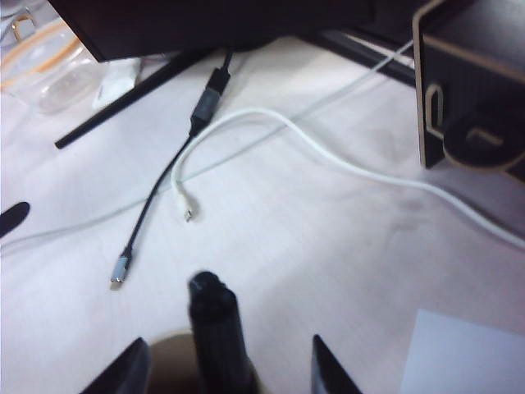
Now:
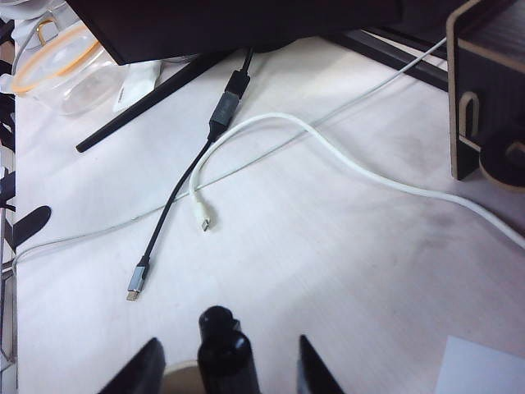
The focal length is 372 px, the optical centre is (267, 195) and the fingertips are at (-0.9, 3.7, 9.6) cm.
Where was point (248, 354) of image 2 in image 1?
[234, 306]
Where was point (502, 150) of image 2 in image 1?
[463, 137]
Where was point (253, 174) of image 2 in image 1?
[234, 167]
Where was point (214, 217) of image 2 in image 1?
[196, 209]
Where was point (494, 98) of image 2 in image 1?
[456, 89]
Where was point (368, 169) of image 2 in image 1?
[344, 160]
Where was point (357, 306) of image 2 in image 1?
[334, 286]
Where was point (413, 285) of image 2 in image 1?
[385, 265]
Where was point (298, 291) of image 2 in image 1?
[278, 275]
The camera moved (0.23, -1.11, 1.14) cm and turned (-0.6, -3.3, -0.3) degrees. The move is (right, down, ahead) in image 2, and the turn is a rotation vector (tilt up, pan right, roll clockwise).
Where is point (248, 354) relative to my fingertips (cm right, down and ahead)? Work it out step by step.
Match in image 1: (234, 306)
Lens distortion: small
Without the rotation = (234, 306) rotated by (0.6, 3.3, 0.3) degrees = (255, 301)
Disparity in y = 301 - 354 = -53 px
Pixels from centre = 301 - 195 = 106 px
Depth = (focal length * move down - pixels from centre * move ahead) / disparity = (372 * (-1.11) - 106 * 1.14) / (-53) = (-412.92 - 120.84) / (-53) = -533.76 / (-53) = 10.1 cm
Right of the camera = (x - centre x) * depth / focal length = (248 - 267) * 10.1 / 372 = -0.5 cm
Down from the camera = (y - centre y) * depth / focal length = (354 - 195) * 10.1 / 372 = 4.3 cm
Offset = (right, down, depth) - fingertips = (-0.5, 4.3, 10.1) - (-0.9, 3.7, 9.6) = (0.4, 0.6, 0.5) cm
Between the fingers? yes
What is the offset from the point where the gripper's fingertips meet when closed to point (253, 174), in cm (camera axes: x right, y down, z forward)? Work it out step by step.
Match in image 1: (234, 167)
Lens distortion: small
Without the rotation = (234, 167) rotated by (0.6, 3.3, 0.3) degrees = (256, 163)
Disparity in y = 163 - 174 = -11 px
Pixels from centre = 163 - 195 = -32 px
Depth = (focal length * move down - pixels from centre * move ahead) / disparity = (372 * (-1.11) - (-32) * 1.14) / (-11) = (-412.92 - (-36.48)) / (-11) = -376.44 / (-11) = 34.2 cm
Right of the camera = (x - centre x) * depth / focal length = (253 - 267) * 34.2 / 372 = -1.3 cm
Down from the camera = (y - centre y) * depth / focal length = (174 - 195) * 34.2 / 372 = -1.9 cm
Offset = (right, down, depth) - fingertips = (-1.3, -1.9, 34.2) - (-0.9, 3.7, 9.6) = (-0.4, -5.6, 24.6) cm
Between the fingers? no
